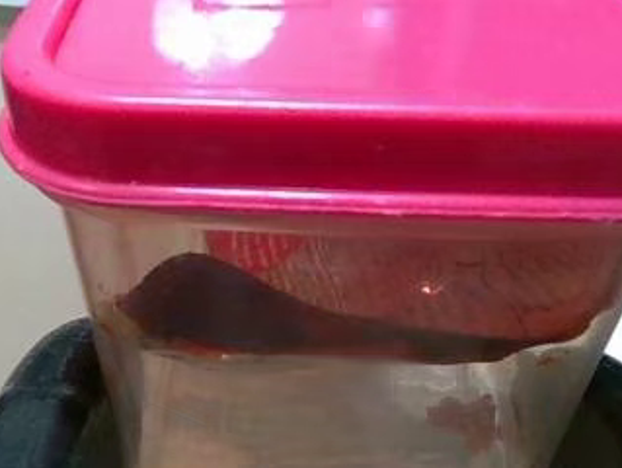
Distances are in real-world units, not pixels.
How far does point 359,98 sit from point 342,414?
3.9 centimetres

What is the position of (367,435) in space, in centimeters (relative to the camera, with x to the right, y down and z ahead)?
(0.6, 2.2, 8.6)

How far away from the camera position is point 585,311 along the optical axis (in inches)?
2.77

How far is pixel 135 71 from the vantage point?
61 millimetres

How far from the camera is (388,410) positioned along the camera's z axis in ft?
0.271

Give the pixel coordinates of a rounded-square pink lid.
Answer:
(371,16)

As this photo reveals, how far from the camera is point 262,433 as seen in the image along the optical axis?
0.280 feet

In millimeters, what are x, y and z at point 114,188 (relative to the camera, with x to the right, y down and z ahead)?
(-15, -3, 60)

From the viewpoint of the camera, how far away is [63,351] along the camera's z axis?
3.23 inches

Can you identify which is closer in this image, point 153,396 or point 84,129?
point 84,129

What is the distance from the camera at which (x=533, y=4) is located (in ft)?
0.256

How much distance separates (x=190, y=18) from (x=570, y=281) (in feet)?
0.131

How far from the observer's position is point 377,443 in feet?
0.284

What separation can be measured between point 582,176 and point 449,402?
0.100 ft

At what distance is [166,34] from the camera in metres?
0.067
